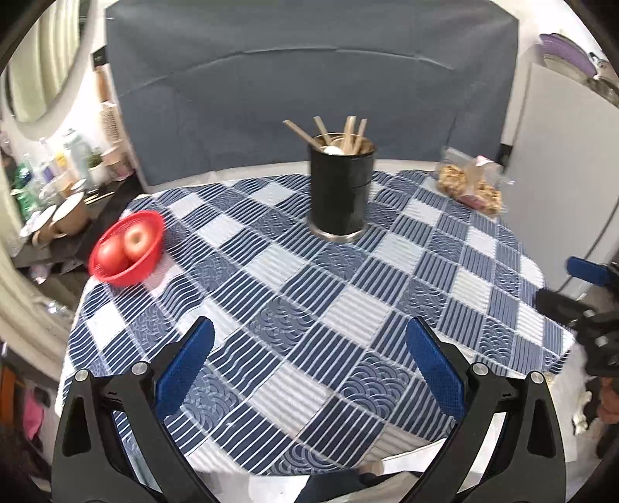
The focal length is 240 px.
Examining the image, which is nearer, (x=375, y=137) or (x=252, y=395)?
(x=252, y=395)

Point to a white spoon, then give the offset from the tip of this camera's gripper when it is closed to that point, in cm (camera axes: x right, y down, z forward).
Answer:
[332, 149], offset (3.6, -18.6, 19.8)

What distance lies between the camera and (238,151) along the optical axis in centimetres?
57.2

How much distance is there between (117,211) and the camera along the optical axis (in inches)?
18.74

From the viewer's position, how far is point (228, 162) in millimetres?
593

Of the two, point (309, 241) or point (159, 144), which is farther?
point (159, 144)

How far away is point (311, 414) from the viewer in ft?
0.744

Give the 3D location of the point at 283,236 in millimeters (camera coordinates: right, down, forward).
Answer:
(-44, -27, 426)

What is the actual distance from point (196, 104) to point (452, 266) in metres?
0.665

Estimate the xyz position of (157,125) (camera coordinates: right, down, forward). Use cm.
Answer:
(-40.0, -33.6, 47.3)

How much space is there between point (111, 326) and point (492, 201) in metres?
0.850

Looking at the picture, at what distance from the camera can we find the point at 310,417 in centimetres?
22.4

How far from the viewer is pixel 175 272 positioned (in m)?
0.369

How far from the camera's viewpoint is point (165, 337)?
0.288 metres

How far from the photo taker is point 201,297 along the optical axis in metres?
0.338

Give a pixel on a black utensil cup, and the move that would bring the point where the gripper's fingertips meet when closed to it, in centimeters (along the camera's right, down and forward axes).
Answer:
[341, 193], offset (4.9, -12.2, 21.6)

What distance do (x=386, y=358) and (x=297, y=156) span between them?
20.87 inches

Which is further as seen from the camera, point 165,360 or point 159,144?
point 159,144

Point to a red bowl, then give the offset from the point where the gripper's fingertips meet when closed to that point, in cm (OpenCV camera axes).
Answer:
(129, 247), offset (-30.8, -4.2, 19.6)

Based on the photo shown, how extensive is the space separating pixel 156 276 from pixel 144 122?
0.434 metres
